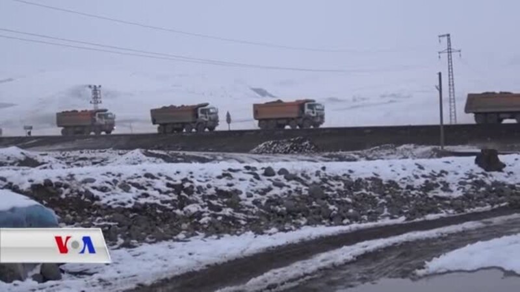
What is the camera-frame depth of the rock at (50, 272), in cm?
1030.5
